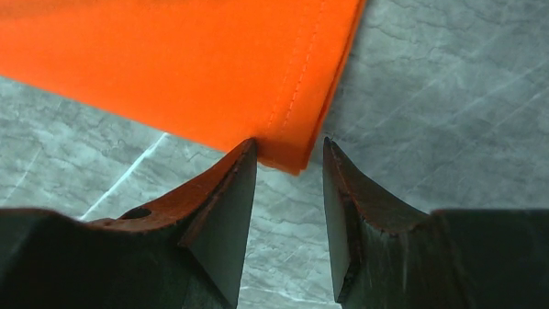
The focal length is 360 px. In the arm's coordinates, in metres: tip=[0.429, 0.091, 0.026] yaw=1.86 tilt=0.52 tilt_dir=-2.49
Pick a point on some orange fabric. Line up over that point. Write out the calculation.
Orange fabric: pixel (193, 11)
Spot straight below the gripper: (290, 143)
Offset right in the picture ≈ -0.039 m
Offset up in the picture ≈ 0.053 m
Picture right, in the arm's axes = (cos(yaw), sin(yaw)) = (cos(1.86), sin(1.86)) = (-0.285, 0.958)
Picture up, in the arm's axes = (-sin(yaw), cos(yaw)) = (-0.958, -0.285)
Move = offset right × picture right + offset up × picture up = -0.039 × (-0.285, 0.958) + 0.053 × (-0.958, -0.285) = (-0.040, -0.052) m
Goal = tip + move = (0.429, 0.091) + (-0.040, -0.052) = (0.389, 0.039) m
Length of the move = √((-0.040)² + (-0.052)²) = 0.066 m
Lined up already (within 0.02 m)? 0.066 ≥ 0.02, so no
